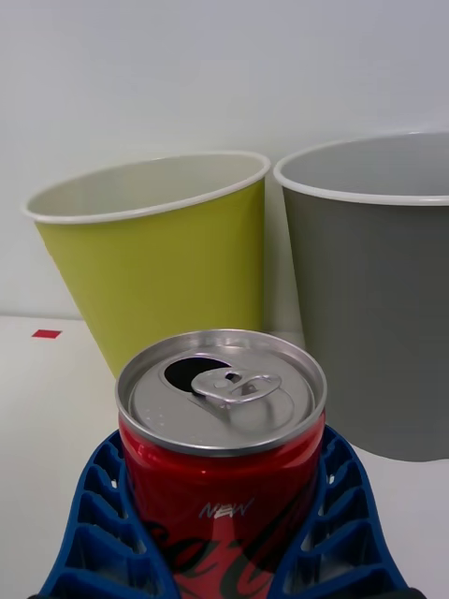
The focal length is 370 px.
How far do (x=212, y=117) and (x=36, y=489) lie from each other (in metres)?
0.395

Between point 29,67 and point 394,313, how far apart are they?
441mm

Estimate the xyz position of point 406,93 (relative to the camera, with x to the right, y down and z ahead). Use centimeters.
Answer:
(16.2, -18.2, 31.7)

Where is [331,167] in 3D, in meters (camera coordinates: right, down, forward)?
(0.101, -0.123, 0.334)

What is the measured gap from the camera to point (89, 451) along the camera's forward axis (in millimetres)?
361

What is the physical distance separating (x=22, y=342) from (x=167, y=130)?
1.254 feet

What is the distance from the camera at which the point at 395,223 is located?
7.43 inches

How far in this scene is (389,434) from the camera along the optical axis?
295 millimetres

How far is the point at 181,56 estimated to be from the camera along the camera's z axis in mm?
350

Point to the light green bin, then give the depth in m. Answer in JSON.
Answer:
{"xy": [158, 261], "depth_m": 0.253}

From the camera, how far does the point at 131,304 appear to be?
278mm

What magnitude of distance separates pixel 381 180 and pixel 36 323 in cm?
54.1

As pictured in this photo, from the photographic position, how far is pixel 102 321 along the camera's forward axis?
30.2 cm

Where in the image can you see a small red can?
(224, 449)

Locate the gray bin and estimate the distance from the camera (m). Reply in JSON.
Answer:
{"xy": [374, 309], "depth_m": 0.230}

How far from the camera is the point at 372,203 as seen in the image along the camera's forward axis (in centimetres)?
18.9

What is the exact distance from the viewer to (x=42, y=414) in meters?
0.415

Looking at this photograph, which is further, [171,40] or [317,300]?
[171,40]

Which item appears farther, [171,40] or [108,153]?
[108,153]
